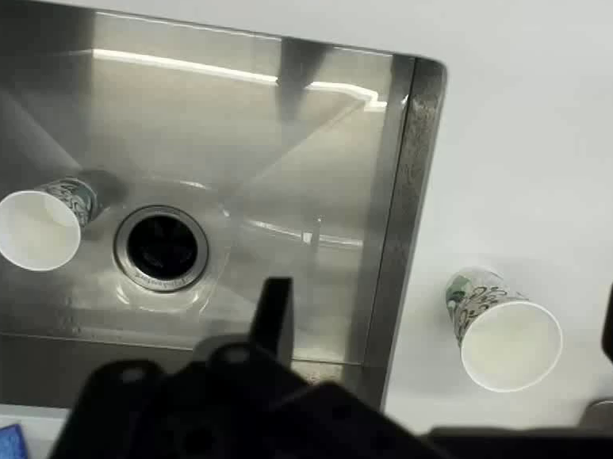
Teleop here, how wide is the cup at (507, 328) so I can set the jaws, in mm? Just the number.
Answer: 115
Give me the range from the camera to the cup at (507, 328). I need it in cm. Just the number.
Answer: 50.0
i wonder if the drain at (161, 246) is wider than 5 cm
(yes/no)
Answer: yes
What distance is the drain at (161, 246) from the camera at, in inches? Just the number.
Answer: 28.9
